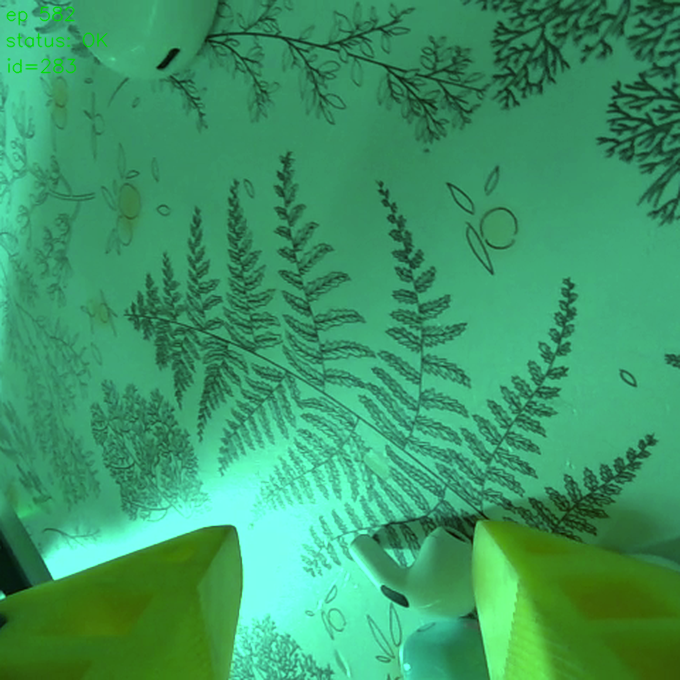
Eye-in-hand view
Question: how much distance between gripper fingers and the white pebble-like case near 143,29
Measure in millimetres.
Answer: 127

